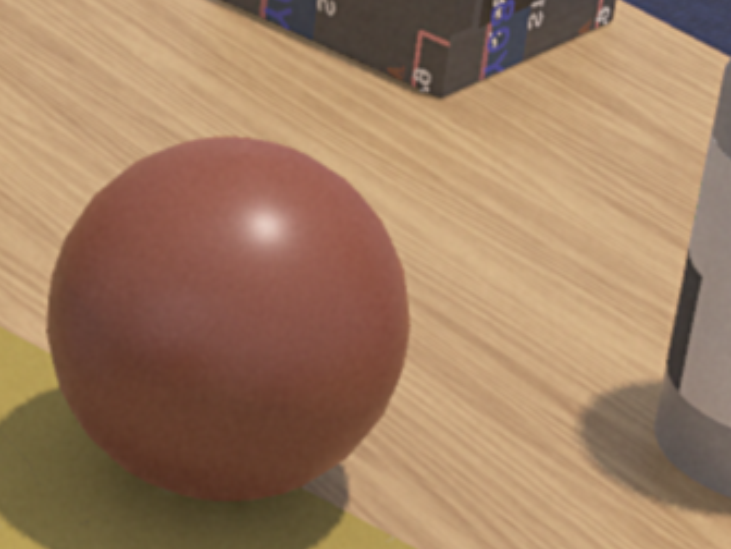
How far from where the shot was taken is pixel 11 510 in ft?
1.598

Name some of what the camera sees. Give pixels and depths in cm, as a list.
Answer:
- ball (227,319): 45.6 cm

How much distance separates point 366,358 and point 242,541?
0.146 feet

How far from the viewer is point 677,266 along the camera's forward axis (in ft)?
1.962

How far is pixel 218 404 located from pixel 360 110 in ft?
0.659

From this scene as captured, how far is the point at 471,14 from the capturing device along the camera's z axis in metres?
0.653

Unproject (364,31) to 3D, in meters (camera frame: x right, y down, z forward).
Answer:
(0.000, -0.061, 0.667)

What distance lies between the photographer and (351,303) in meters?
0.465

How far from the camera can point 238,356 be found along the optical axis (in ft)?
1.499

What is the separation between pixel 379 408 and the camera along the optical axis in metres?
0.480

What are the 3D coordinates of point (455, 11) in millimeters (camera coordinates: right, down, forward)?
(22, -63, 647)

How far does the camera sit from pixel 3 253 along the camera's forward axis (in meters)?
0.569

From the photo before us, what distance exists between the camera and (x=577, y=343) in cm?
56.4
